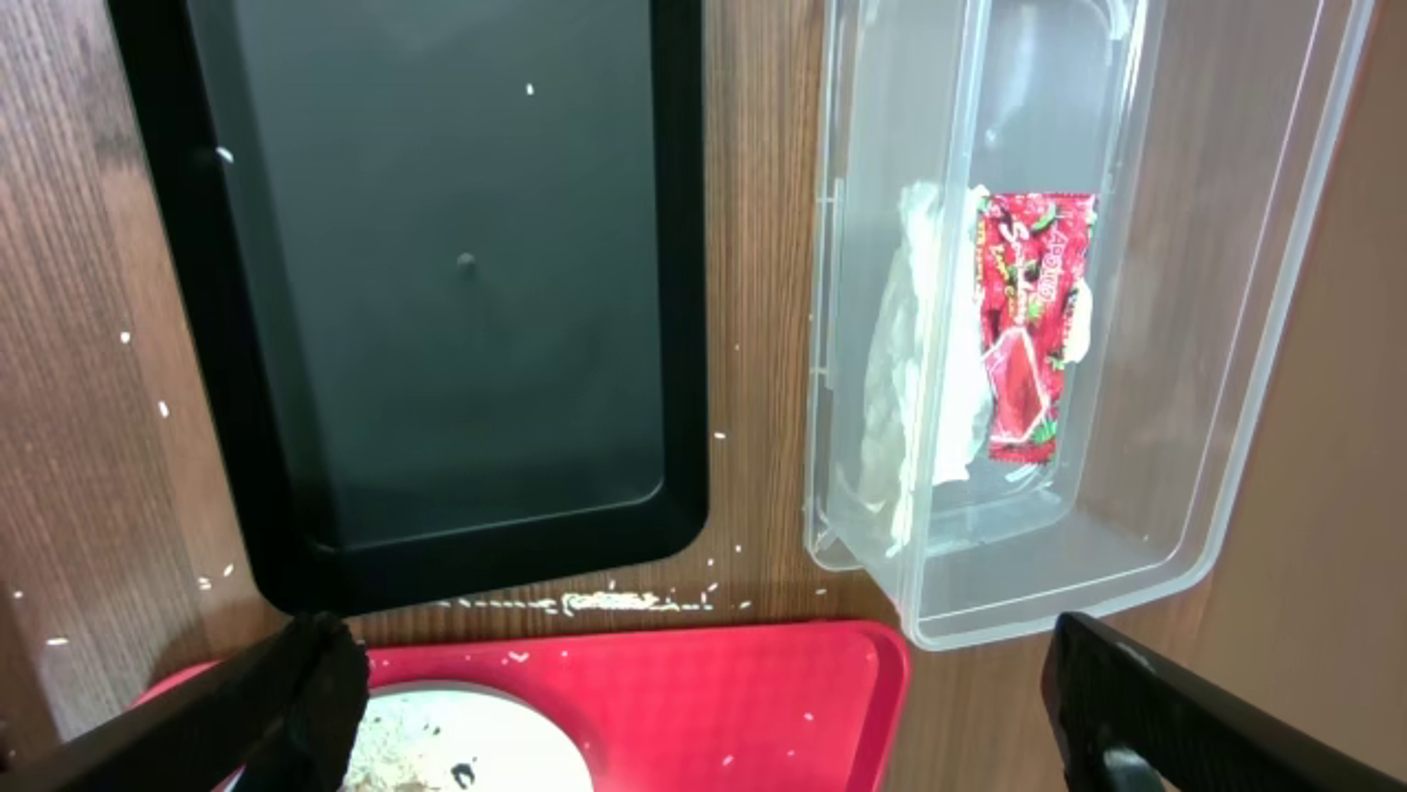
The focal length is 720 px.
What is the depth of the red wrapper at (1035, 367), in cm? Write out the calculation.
Actual span ≈ 12.9 cm
Opposite edges: (1035, 194), (1035, 463)
Apparent span = 463 - 194 = 269 px
Depth = focal length · actual span / apparent span = 720 · 12.9 / 269 = 34.5 cm
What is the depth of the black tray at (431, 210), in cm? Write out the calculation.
Actual span ≈ 20.6 cm
Opposite edges: (186, 307), (705, 301)
Apparent span = √((705 - 186)² + (307 - 301)²) = 519 px
Depth = focal length · actual span / apparent span = 720 · 20.6 / 519 = 28.6 cm
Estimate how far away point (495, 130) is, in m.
0.285
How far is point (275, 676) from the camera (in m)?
0.077
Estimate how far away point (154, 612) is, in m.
0.302
